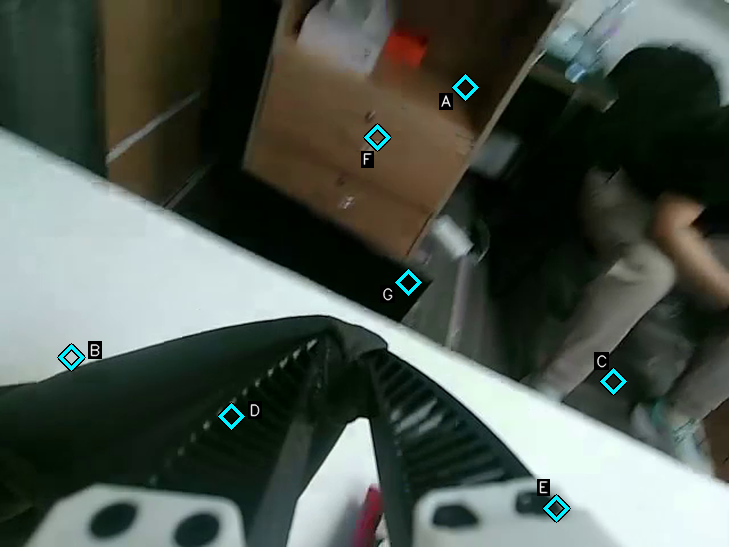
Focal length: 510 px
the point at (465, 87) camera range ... 1515mm
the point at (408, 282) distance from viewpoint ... 1168mm
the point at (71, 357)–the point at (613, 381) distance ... 1794mm
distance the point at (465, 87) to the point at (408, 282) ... 692mm
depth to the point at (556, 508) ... 76mm
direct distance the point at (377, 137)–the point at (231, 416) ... 1346mm
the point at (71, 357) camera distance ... 421mm
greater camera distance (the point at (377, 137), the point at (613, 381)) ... the point at (613, 381)
